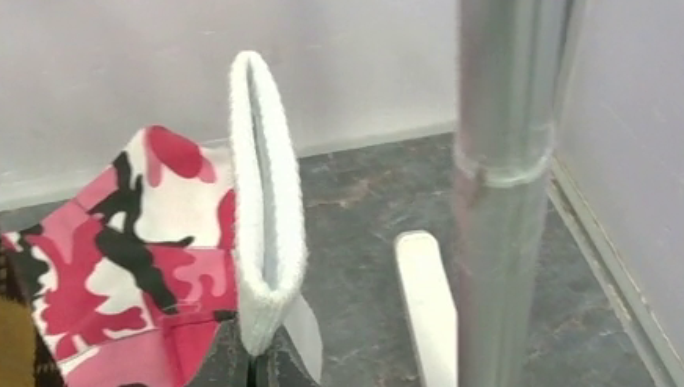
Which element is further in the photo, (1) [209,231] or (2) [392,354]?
(1) [209,231]

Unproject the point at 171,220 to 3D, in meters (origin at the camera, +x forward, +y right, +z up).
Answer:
(0.484, -0.124, -0.020)

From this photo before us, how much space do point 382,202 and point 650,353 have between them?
0.688ft

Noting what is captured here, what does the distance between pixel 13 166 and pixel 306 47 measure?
274 mm

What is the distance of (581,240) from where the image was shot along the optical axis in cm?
49.7

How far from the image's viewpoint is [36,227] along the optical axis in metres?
0.495

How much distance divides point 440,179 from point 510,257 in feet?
1.199

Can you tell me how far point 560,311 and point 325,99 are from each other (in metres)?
0.257

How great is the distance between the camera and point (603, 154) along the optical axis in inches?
21.27

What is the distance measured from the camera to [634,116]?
488 millimetres

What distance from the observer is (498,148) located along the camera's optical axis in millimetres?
162

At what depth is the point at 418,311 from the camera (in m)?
0.442

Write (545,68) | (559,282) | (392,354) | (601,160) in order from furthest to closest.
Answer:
(601,160)
(559,282)
(392,354)
(545,68)

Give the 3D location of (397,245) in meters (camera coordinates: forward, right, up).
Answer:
(0.487, 0.038, -0.038)

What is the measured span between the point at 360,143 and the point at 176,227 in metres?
0.186

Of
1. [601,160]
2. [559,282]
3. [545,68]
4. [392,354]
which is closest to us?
[545,68]

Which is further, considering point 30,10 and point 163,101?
point 163,101

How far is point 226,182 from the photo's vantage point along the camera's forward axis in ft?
1.638

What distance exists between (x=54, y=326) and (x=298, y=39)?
286 mm

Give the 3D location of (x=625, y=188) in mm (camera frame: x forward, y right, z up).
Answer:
(511, 199, 2)

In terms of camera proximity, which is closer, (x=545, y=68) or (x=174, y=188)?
(x=545, y=68)

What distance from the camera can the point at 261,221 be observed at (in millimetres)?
120

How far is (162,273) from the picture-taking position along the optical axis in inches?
17.57
